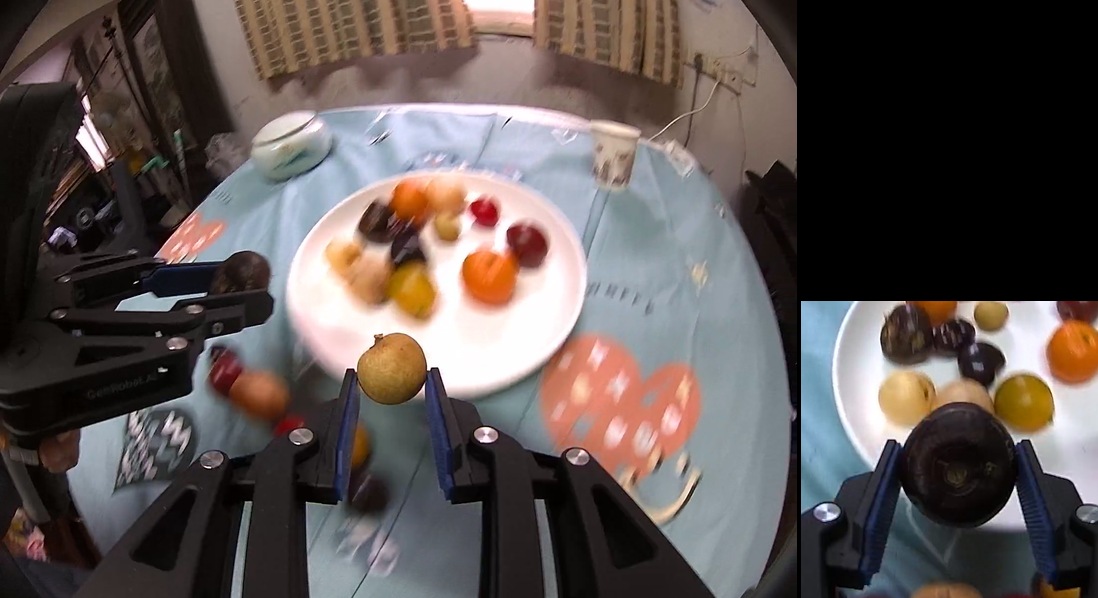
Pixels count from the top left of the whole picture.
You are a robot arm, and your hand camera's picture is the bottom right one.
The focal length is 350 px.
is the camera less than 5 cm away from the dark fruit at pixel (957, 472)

nope

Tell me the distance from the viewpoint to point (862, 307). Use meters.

0.245 m

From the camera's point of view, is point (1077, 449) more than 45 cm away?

nope

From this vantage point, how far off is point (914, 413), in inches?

8.6 in

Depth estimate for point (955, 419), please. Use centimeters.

11.3 cm

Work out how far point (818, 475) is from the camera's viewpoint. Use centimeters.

22.6 cm

